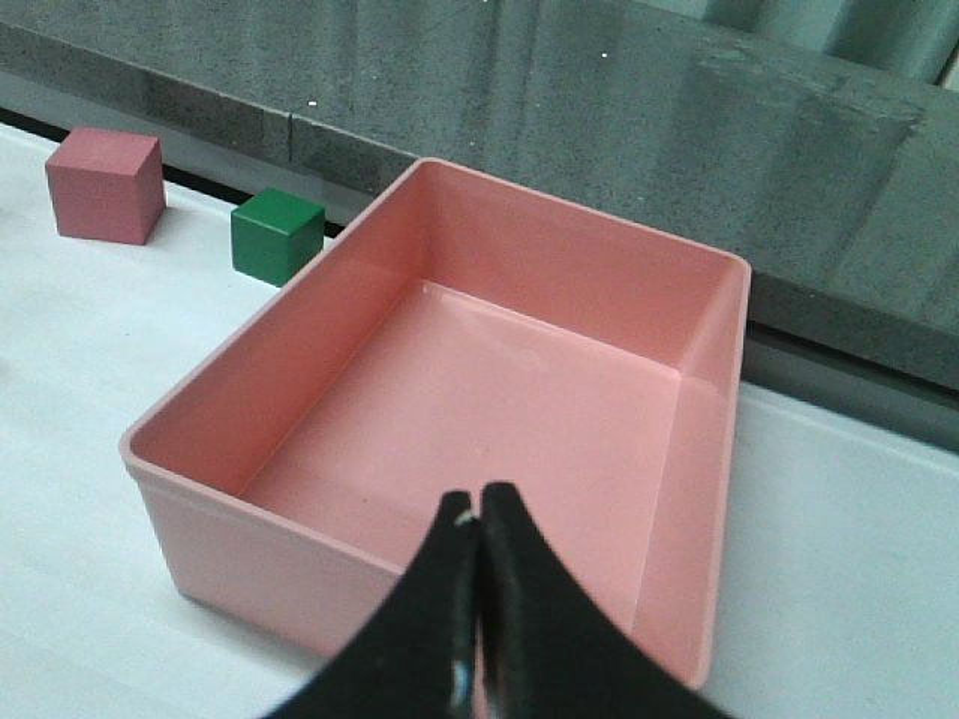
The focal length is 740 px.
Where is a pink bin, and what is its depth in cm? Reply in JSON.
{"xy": [490, 330], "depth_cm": 54.7}
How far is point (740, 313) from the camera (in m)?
0.448
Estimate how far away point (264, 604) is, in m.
0.327
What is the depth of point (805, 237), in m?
0.556
